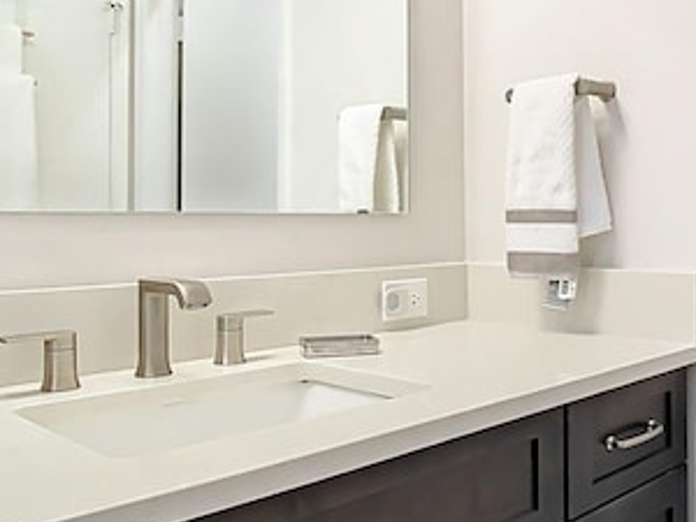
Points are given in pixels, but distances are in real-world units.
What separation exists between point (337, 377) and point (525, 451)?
345 mm

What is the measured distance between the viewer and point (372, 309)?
1.63 m

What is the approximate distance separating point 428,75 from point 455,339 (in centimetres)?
61

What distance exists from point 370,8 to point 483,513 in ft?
3.55

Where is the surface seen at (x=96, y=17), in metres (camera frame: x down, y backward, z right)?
(-0.38, -1.30, -0.38)

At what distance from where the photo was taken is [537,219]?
1525mm

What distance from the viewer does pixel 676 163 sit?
146 centimetres

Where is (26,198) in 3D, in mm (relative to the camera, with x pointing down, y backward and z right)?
(-93, -1248, -458)

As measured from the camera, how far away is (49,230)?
1.27 meters

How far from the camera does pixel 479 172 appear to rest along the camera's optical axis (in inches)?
72.3

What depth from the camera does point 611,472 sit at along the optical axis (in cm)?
124

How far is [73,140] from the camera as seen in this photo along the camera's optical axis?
1.29 m

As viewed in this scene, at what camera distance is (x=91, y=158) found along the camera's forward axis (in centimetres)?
131

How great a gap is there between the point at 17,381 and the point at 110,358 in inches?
5.4

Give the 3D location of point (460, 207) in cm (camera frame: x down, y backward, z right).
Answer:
(-13, -185, 27)

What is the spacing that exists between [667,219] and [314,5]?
80 centimetres

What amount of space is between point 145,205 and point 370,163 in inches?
20.0

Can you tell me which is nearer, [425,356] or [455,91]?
[425,356]

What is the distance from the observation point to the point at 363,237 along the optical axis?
5.48ft

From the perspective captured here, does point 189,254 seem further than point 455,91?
No

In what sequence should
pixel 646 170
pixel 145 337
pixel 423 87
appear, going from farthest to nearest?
pixel 423 87 > pixel 646 170 > pixel 145 337

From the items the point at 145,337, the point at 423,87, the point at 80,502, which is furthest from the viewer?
the point at 423,87

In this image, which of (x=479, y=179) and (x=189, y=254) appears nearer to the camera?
(x=189, y=254)
